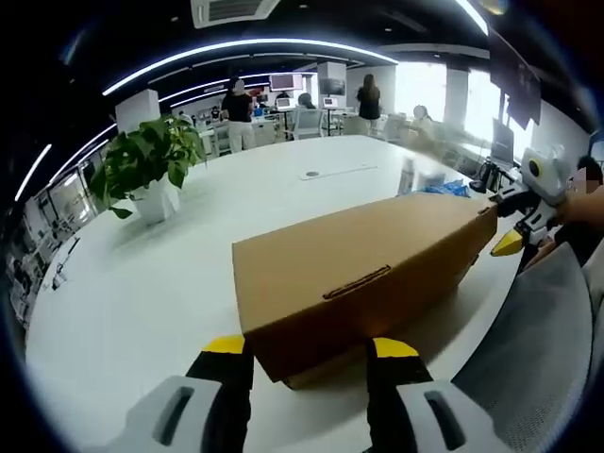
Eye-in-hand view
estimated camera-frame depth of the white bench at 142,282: 11.1 inches
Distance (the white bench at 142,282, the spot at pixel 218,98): 266.8 inches
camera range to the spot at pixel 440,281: 5.0 inches
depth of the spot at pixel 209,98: 170.7 inches
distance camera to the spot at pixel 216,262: 12.6 inches
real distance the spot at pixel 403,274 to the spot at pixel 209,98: 277.6 inches
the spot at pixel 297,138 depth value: 94.8 inches
